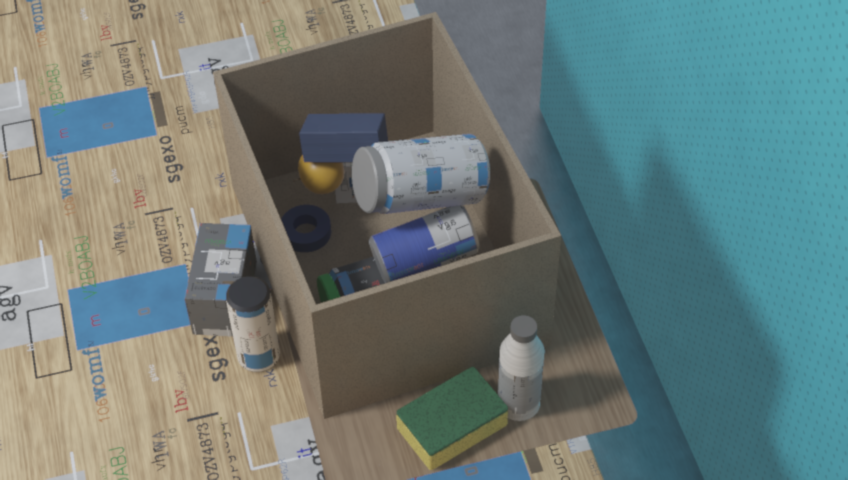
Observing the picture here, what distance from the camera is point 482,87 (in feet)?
10.482

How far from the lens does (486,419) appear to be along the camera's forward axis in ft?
5.885

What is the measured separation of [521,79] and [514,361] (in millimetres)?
1540

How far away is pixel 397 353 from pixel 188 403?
27.4 centimetres

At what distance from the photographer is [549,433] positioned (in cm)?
182.6

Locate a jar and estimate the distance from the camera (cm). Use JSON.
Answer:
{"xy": [420, 174], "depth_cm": 176.4}

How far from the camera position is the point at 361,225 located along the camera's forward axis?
2.028m

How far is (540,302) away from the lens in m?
1.823

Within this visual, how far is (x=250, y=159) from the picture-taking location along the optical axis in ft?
5.949

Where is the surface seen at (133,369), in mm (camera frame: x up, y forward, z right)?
(-161, 1892, -362)

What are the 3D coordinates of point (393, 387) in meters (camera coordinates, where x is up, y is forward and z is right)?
(-0.179, 1.846, -0.037)

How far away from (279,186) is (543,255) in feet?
1.553

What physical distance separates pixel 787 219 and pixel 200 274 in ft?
2.524

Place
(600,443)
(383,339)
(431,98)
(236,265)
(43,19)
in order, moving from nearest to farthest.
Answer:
(383,339)
(236,265)
(431,98)
(43,19)
(600,443)

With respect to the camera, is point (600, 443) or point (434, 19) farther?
point (600, 443)

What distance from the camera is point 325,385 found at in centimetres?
178.9

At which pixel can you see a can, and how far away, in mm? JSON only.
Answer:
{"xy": [424, 243], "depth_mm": 1816}

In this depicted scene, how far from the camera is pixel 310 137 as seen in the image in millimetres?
1901
